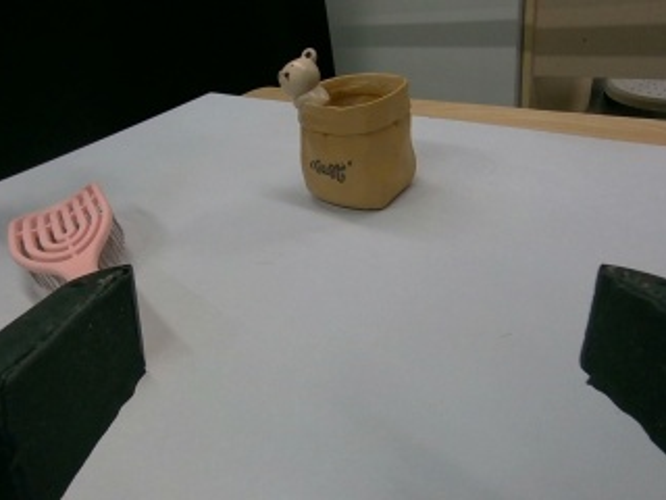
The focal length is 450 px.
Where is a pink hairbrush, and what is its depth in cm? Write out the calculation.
Location: (67, 236)
Endpoints: (20, 262), (114, 219)
Size in pixels = sqrt((114 - 20)^2 + (262 - 219)^2) = 103 px
Actual size ≈ 6.6 cm
Depth = focal length * actual size / size in pixels = 450 * 6.6 / 103 = 28.8 cm
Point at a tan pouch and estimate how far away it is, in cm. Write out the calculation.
Location: (359, 155)
Endpoints: (300, 140), (411, 140)
Size in pixels = 411 - 300 = 111 px
Actual size ≈ 7.7 cm
Depth = focal length * actual size / size in pixels = 450 * 7.7 / 111 = 31.2 cm
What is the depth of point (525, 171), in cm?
32.5
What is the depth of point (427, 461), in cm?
16.5
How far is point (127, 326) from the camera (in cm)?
8.5
